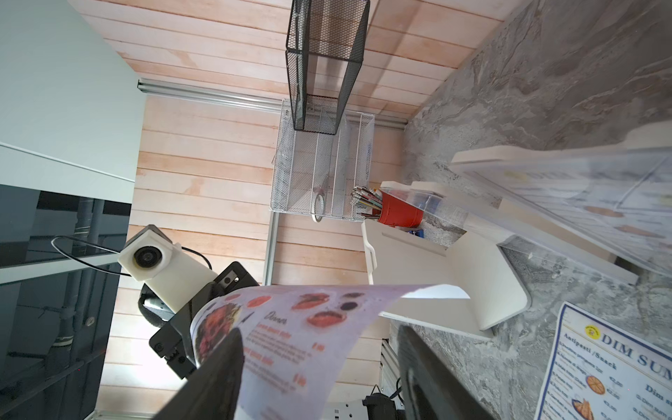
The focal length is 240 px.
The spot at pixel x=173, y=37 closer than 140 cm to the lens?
Yes
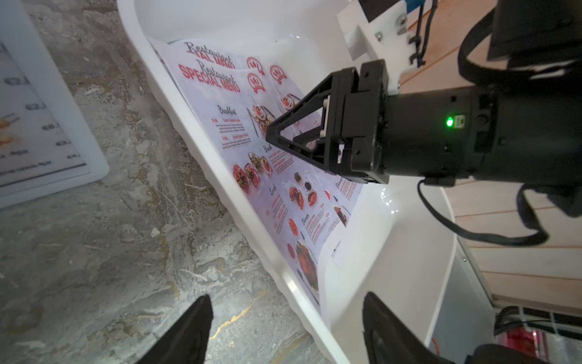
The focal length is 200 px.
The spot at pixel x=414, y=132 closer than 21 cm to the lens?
Yes
